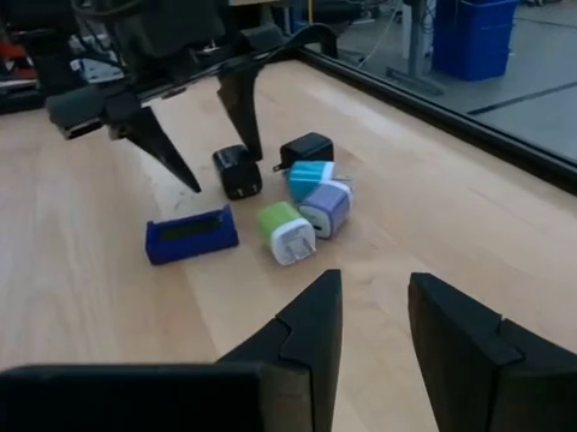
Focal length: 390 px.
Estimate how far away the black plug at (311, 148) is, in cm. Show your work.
Actual span: about 4.7 cm
Edges: (280, 154), (332, 145)
Apparent span = sqrt((332 - 280)^2 + (154 - 145)^2) = 53 px
Distance from the camera = focal length * actual span / apparent span = 390 * 4.7 / 53 = 34.6 cm
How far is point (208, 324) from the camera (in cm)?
23.0
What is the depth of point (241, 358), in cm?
6.1
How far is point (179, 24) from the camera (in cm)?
24.1
